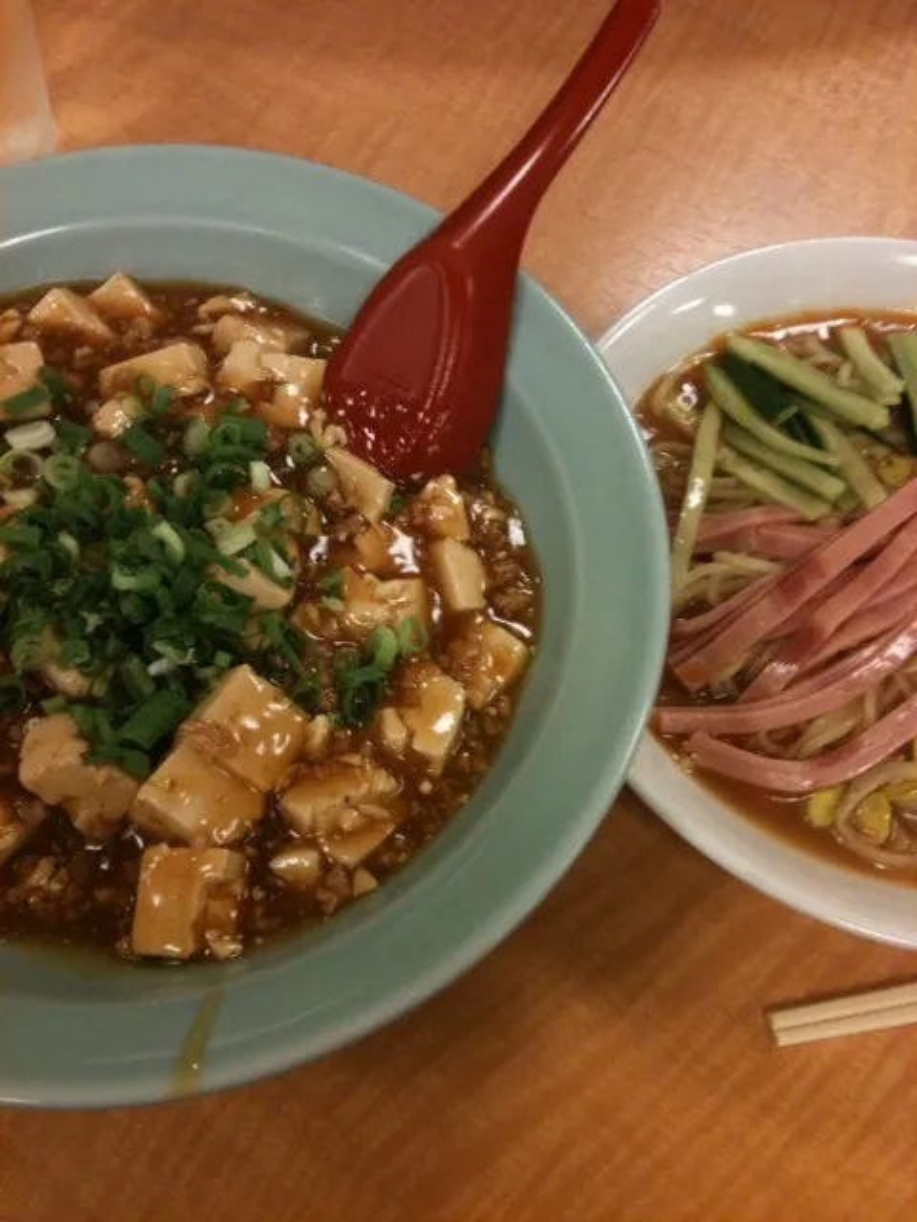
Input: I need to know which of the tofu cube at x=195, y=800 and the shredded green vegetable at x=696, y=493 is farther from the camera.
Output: The shredded green vegetable is further.
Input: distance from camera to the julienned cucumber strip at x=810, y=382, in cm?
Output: It's 46.3 centimetres away.
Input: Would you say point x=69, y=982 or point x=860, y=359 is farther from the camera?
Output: Point x=860, y=359 is the more distant one.
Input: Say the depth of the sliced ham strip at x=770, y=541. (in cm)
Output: 44.9 centimetres or so.
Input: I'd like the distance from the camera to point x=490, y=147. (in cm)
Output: Maybe 50.3 centimetres.
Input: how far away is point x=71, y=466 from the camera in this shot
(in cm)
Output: Around 39.0 centimetres.
